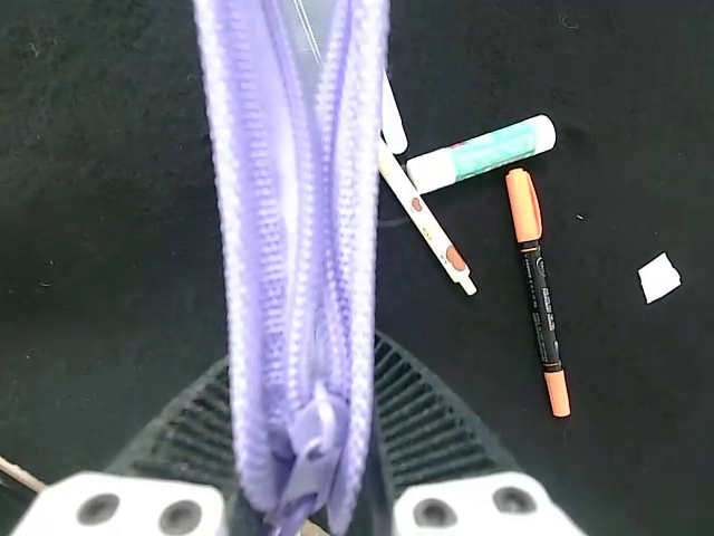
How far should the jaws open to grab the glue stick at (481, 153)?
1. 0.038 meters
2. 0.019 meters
2
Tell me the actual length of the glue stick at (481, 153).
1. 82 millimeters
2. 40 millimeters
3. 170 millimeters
1
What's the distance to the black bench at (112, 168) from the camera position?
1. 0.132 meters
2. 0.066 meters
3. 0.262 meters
3
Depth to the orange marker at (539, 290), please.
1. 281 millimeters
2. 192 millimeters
1
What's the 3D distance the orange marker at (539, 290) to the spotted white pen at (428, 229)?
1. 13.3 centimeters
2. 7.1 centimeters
2
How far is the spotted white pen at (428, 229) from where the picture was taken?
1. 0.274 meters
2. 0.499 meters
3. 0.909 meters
1
